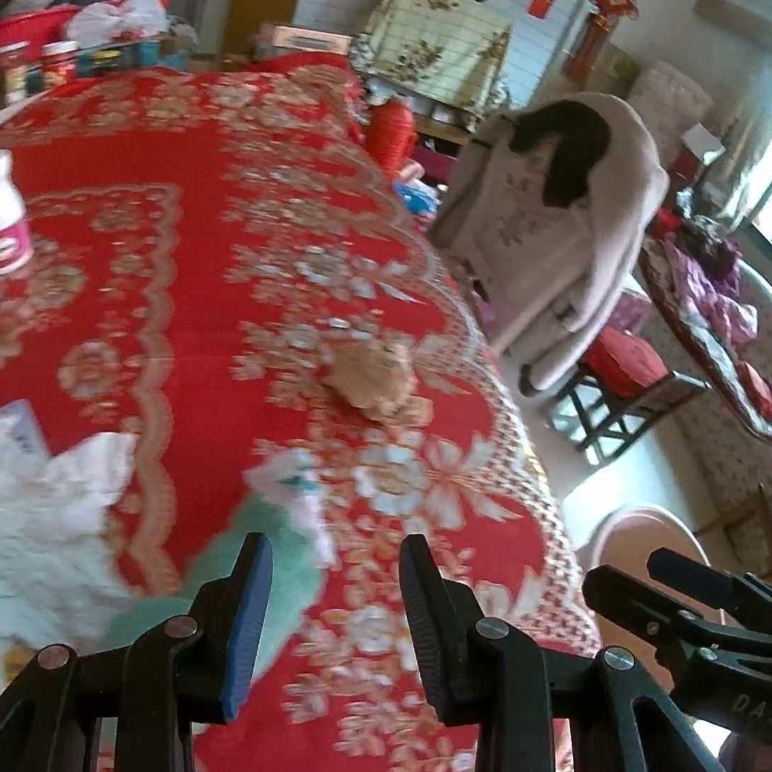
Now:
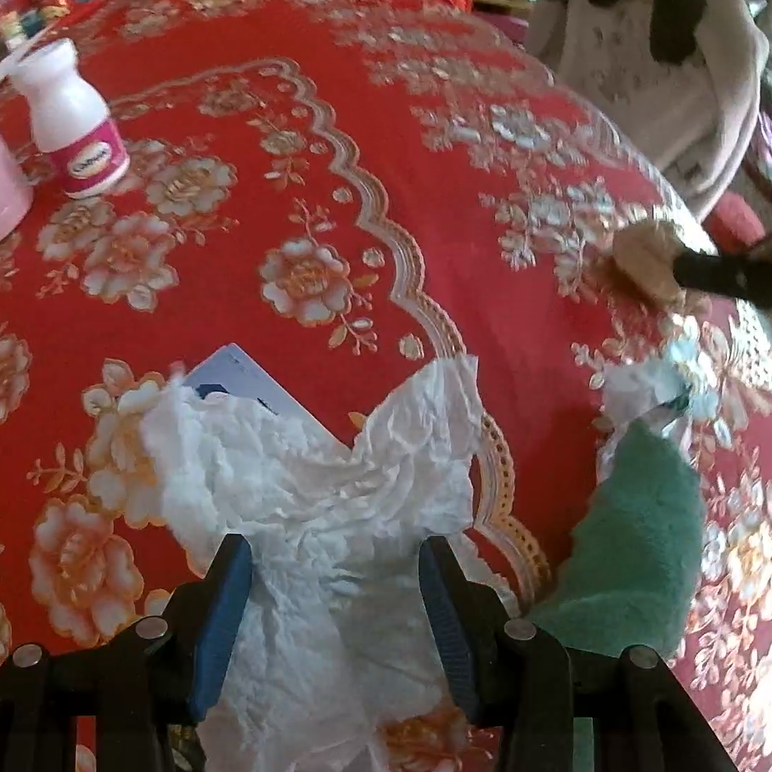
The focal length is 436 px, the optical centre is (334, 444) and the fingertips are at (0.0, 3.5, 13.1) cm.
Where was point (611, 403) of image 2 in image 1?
[252, 479]
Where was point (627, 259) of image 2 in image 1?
[338, 377]
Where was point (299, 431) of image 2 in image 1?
[33, 460]
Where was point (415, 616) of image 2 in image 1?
[50, 576]
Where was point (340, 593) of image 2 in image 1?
[10, 547]
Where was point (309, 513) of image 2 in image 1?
[7, 501]
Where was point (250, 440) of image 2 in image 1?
[4, 459]
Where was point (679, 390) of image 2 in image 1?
[296, 472]
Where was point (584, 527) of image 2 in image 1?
[193, 560]
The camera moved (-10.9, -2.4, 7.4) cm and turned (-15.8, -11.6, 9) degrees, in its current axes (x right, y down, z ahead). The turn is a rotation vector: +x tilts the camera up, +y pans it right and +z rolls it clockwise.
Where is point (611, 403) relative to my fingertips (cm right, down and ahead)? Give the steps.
Same point in image 1: (252, 479)
Lens distortion: too large to triangulate
Depth: about 14.7 cm
Right of the camera: about 11.0 cm
Down from the camera: about -1.6 cm
Offset = (right, down, depth) - fingertips = (11.0, -1.6, 14.7) - (0.0, 3.5, 13.1) = (11.0, -5.1, 1.6) cm
Would the fingertips close on that exact spot? no
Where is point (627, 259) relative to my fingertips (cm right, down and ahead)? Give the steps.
Same point in image 1: (338, 377)
Lens distortion: too large to triangulate
Depth: about 17.4 cm
Right of the camera: about 15.3 cm
Down from the camera: about -9.6 cm
Offset = (right, down, depth) - fingertips = (15.3, -9.6, 17.4) - (0.0, 3.5, 13.1) = (15.3, -13.1, 4.3) cm
Would the fingertips close on that exact spot? no
